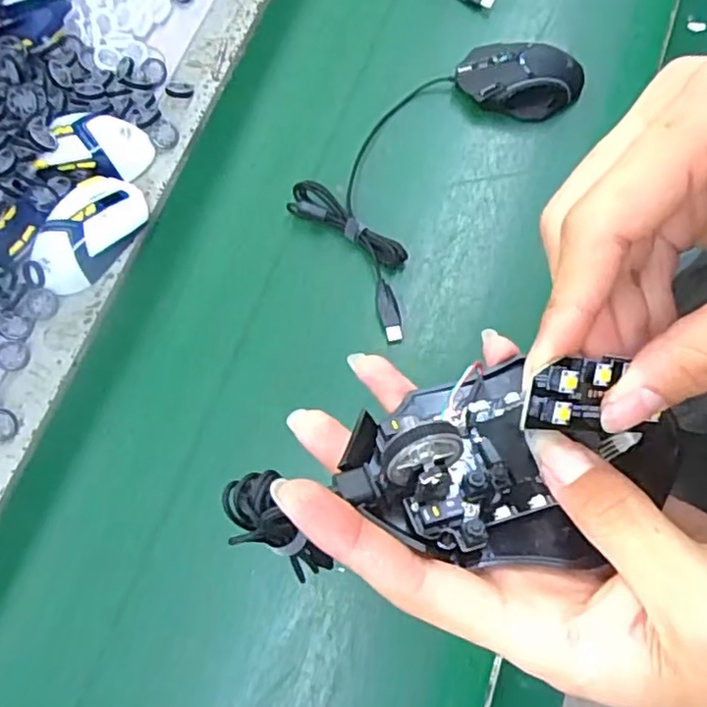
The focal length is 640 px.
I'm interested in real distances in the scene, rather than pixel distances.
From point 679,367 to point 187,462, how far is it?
0.434 meters

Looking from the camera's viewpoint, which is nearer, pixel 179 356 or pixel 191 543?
pixel 191 543

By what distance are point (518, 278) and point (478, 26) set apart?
288mm

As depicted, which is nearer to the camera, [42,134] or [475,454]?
[475,454]

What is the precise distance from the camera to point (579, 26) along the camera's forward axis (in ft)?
2.097

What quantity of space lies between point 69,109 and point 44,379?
0.835 feet

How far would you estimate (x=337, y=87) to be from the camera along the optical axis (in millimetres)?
637

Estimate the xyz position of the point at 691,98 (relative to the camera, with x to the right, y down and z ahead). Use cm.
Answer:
(8.3, -6.3, 15.7)

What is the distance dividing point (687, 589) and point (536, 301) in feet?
1.267

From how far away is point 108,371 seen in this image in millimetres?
542

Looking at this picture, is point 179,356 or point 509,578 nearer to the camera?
point 509,578

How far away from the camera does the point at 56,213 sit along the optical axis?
544mm

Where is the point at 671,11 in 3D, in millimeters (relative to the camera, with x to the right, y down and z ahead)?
(330, -355, 662)

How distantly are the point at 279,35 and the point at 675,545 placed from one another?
63.0 centimetres

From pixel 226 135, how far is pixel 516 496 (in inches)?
19.98

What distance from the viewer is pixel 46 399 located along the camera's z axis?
53.3 centimetres

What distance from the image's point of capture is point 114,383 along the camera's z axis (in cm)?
54.1

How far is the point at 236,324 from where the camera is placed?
57.3 centimetres

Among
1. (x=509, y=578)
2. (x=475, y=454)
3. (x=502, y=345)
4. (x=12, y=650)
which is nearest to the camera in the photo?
(x=509, y=578)

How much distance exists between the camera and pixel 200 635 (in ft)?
1.581

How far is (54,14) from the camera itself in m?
0.609

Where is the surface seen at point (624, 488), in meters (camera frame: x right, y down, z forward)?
(0.077, 0.038, 0.181)

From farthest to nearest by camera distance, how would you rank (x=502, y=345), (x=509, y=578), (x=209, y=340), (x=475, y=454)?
(x=209, y=340)
(x=502, y=345)
(x=475, y=454)
(x=509, y=578)
